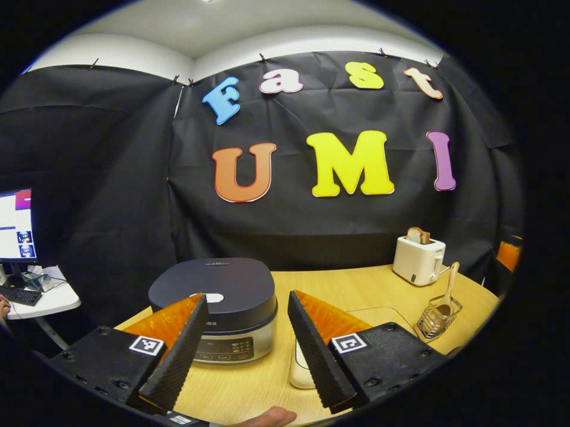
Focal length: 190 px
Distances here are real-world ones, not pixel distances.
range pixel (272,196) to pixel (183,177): 18.4 inches
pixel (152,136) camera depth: 28.7 inches
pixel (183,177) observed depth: 32.0 inches
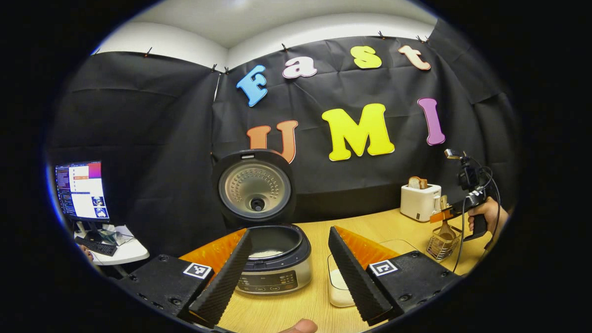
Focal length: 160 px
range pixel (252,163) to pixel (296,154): 17.9 inches
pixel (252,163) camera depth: 13.9 inches
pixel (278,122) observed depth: 32.6 inches
